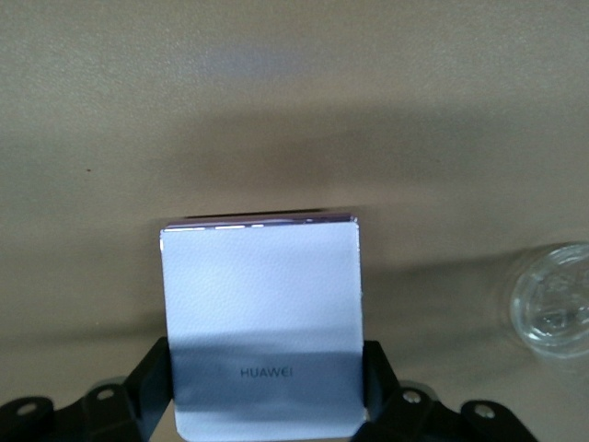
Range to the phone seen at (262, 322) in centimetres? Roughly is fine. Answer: about 13 centimeters
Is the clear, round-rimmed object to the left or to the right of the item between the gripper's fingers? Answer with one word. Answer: Right
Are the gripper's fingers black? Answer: Yes, both of the gripper's fingers are black.
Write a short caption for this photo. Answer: A pale, square Huawei device sits between two black gripper fingers, with a clear glass nearby.
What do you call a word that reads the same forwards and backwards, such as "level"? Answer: A palindrome
